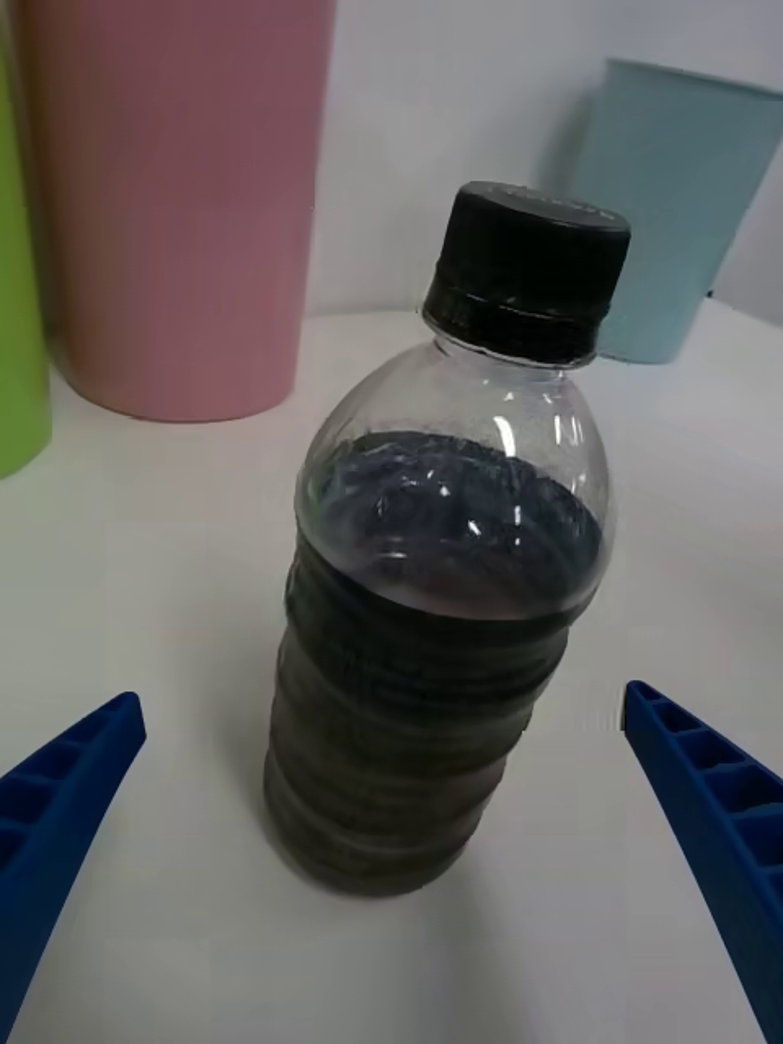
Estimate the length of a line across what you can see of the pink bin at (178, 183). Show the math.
Actual size ≈ 13.6 cm
Opposite edges: (46, 210), (312, 210)
Size in the image = 312 − 46 = 266 px
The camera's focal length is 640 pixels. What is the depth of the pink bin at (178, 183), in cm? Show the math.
Distance from the camera = focal length × actual size / size in the image = 640 × 13.6 / 266 = 32.7 cm
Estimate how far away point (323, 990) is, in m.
0.16
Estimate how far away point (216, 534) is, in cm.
30.5
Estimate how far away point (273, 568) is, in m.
0.29
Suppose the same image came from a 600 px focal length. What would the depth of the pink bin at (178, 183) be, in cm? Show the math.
Distance from the camera = focal length × actual size / size in the image = 600 × 13.6 / 266 = 30.7 cm
